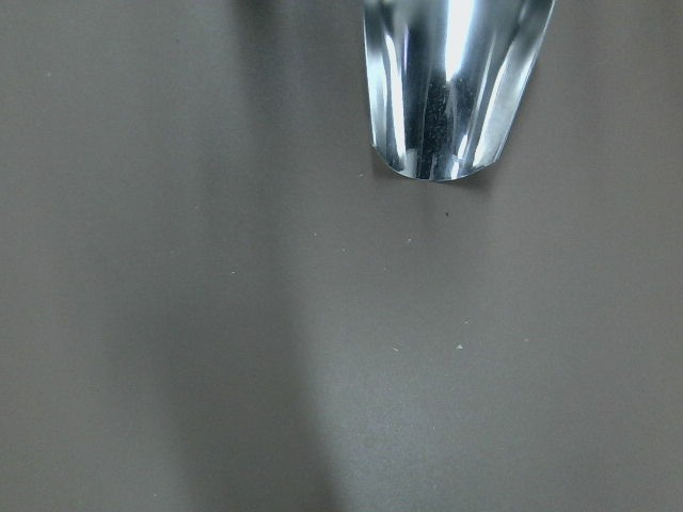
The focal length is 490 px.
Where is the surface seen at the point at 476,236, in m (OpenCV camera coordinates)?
(0.080, -0.011, 0.294)

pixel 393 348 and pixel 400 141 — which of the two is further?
pixel 393 348

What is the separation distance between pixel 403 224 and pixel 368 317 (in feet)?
0.20

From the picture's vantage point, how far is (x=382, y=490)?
0.996 feet

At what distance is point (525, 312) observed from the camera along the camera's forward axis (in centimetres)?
29.6

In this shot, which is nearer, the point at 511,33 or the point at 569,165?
the point at 511,33

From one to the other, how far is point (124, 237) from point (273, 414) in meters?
0.14

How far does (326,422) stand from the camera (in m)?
0.30

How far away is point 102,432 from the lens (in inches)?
11.95

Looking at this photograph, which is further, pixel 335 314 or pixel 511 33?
pixel 335 314

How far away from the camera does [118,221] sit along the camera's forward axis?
0.971 feet

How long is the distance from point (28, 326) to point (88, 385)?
0.167 feet

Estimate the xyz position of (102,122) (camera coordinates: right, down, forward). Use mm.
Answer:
(-142, -78, 292)

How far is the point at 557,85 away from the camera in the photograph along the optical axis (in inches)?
11.31

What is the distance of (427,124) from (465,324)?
0.394ft

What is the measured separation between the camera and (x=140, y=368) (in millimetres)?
301

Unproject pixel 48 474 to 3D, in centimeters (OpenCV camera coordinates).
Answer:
(-18.3, 13.7, 30.5)

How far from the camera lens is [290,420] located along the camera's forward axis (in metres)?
0.30

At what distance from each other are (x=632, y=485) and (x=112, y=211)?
35.8 cm

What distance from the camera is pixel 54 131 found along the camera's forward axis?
0.29 m

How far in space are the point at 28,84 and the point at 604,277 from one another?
36.1cm
